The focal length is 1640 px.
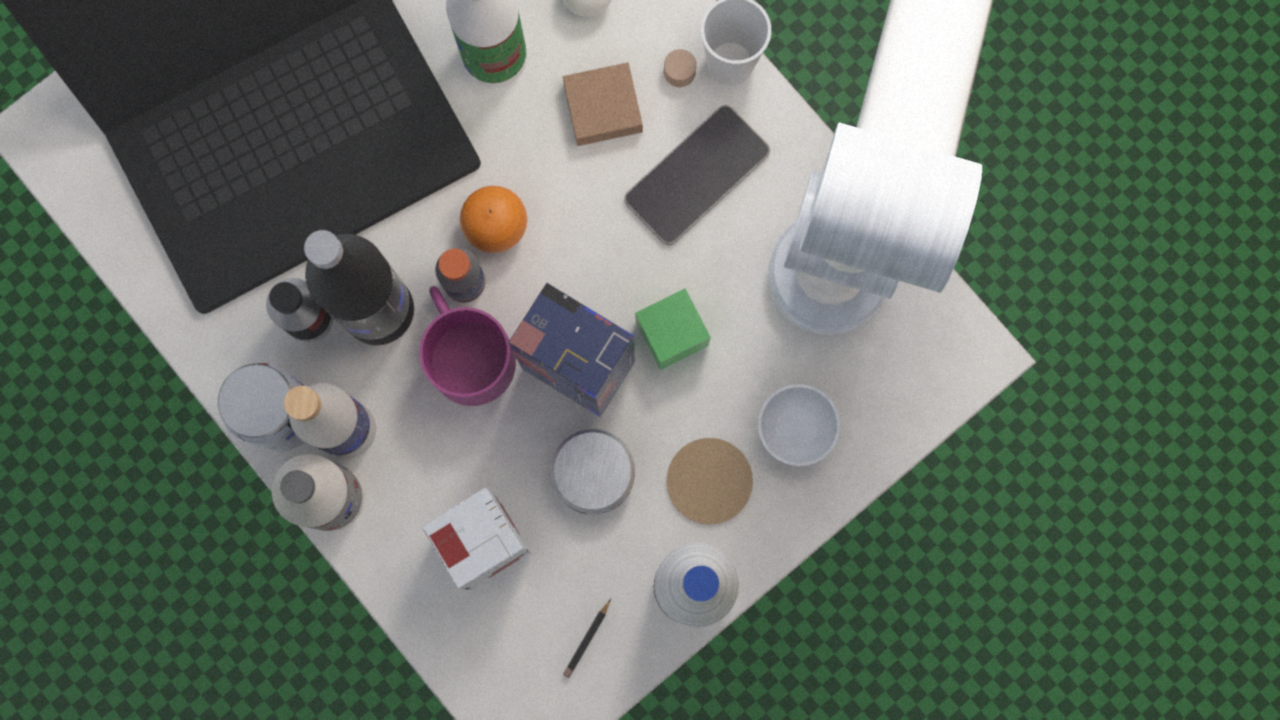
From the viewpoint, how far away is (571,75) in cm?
171.4

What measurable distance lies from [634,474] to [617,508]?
4.8 cm

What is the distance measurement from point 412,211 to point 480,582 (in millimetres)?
395

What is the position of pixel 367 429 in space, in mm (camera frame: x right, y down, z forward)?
(-272, 69, 1637)

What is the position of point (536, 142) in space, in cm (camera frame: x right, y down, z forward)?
(-10.9, -23.0, 173.3)

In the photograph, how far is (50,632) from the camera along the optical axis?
2.47m

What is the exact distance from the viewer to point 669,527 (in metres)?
1.67

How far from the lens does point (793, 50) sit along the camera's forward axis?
2.60 m

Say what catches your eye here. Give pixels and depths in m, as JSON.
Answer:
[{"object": "laptop", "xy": [255, 122], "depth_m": 1.723}, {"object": "cylinder", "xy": [680, 68], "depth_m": 1.719}]

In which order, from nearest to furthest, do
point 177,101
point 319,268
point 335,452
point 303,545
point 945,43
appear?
point 945,43, point 319,268, point 335,452, point 177,101, point 303,545

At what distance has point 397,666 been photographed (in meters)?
2.46

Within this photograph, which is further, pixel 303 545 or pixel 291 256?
pixel 303 545

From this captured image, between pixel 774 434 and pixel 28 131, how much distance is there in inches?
33.38

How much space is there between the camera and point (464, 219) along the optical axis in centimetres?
166.7

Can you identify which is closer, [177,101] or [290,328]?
[290,328]

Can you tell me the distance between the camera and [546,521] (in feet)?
5.49

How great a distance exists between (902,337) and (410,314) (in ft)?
1.67

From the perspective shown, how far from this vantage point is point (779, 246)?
168.0 cm
